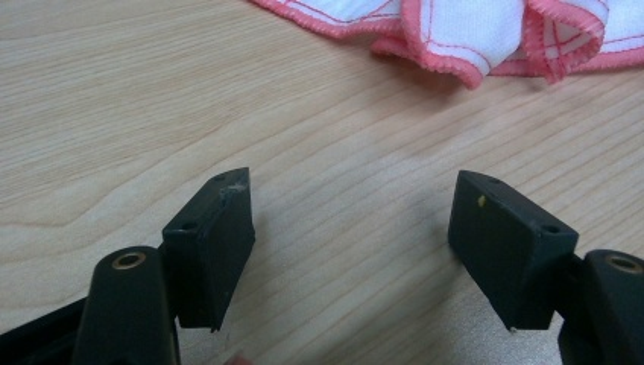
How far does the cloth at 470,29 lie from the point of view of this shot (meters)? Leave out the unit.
0.110

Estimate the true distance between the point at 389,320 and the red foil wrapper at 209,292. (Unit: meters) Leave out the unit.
Red foil wrapper not found

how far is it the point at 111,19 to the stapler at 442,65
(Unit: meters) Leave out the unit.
Not in the image

